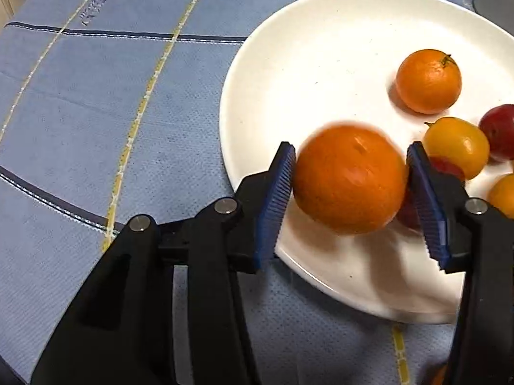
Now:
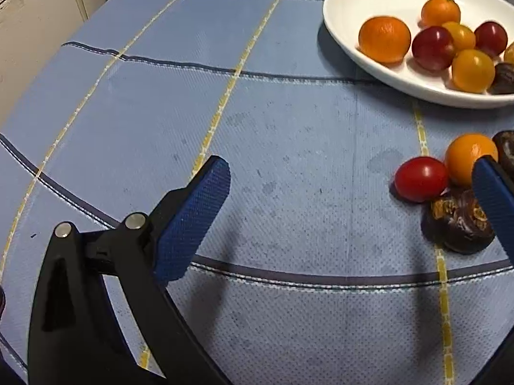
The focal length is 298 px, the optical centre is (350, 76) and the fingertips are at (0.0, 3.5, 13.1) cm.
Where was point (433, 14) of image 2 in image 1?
[419, 88]
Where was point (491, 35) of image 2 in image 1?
[513, 133]
